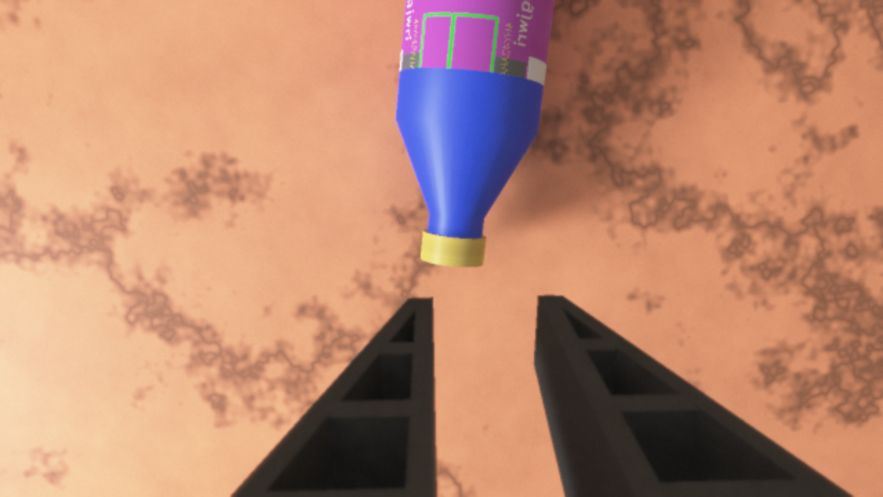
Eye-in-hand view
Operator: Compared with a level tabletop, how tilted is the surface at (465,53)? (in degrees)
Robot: 8 deg
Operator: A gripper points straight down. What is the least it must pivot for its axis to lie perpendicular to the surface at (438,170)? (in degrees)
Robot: 38 deg
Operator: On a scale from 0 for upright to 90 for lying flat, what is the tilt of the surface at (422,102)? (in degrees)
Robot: 51 deg
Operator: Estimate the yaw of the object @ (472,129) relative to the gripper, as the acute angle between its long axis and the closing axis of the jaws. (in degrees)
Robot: 83 deg
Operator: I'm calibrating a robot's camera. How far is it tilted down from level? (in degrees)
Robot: 81 deg
